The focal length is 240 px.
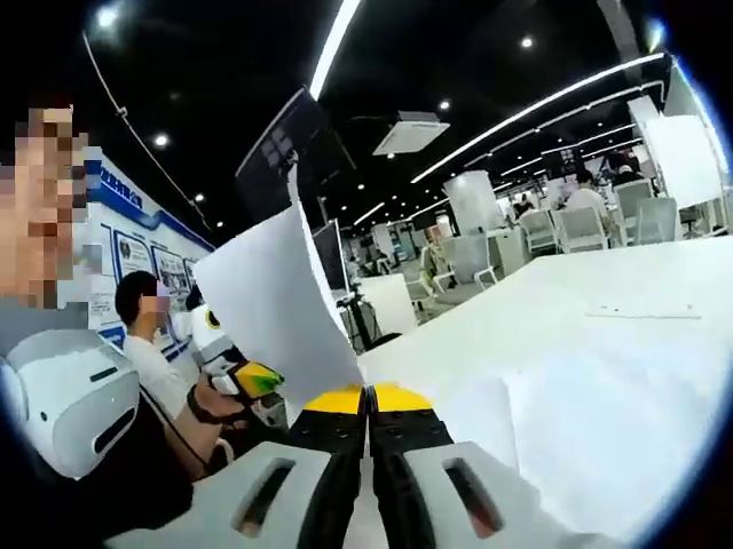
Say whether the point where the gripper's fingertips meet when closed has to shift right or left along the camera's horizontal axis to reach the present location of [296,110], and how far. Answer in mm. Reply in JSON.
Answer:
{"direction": "left", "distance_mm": 247}

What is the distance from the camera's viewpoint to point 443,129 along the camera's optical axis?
2922 millimetres

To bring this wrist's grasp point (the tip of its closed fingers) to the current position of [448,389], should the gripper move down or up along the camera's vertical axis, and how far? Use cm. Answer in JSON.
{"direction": "down", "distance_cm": 12.5}

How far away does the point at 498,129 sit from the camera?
11.808 ft

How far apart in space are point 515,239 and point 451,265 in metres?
1.317

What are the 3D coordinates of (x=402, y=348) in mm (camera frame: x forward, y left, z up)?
(576, -89, -175)

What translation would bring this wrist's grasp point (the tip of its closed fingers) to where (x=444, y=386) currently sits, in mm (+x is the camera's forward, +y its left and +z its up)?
(228, -118, -124)

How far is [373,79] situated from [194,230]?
3.725 m

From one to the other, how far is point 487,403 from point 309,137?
0.823m

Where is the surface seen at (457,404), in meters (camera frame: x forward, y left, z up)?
(0.297, -0.131, -0.183)

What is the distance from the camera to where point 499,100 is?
2588 mm

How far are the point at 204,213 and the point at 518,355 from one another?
4903mm

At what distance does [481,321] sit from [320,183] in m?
0.648

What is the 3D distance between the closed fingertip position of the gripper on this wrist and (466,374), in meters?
0.304

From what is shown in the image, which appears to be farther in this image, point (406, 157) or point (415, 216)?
point (415, 216)

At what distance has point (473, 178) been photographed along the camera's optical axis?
517.5 cm

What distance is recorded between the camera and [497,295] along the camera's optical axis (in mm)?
694

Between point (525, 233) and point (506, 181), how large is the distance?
2994mm

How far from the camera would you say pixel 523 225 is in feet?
9.713

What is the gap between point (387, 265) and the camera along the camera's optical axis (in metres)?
5.019

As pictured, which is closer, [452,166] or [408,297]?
[408,297]

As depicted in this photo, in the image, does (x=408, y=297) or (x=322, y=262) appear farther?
(x=408, y=297)

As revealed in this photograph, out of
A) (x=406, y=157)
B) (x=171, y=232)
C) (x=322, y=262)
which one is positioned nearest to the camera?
(x=322, y=262)

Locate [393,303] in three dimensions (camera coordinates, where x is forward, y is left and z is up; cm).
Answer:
(217.8, -24.2, -23.5)

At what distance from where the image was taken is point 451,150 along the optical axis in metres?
4.267

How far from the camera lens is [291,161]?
75.4 cm

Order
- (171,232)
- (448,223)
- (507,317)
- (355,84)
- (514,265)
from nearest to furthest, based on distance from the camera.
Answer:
(507,317), (355,84), (171,232), (514,265), (448,223)
